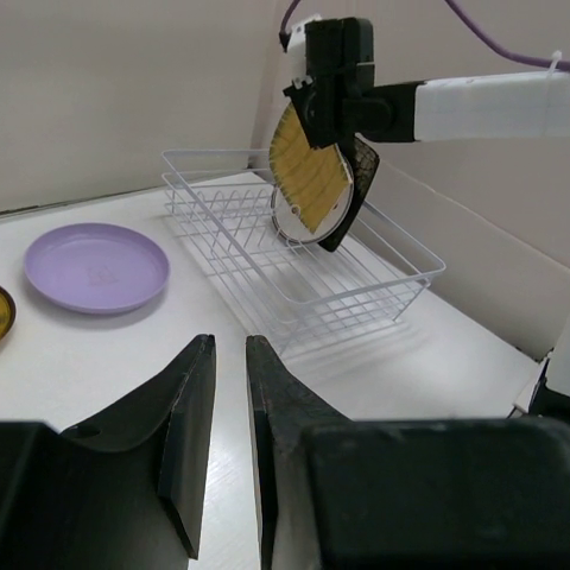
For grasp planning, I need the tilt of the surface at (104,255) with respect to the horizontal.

approximately 1°

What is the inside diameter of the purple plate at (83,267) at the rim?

approximately 7.1 inches

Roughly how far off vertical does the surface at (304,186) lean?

approximately 10°

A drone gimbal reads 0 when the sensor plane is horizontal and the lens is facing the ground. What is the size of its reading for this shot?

approximately 55°

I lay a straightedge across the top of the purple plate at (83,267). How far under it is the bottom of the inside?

approximately 0.6 inches

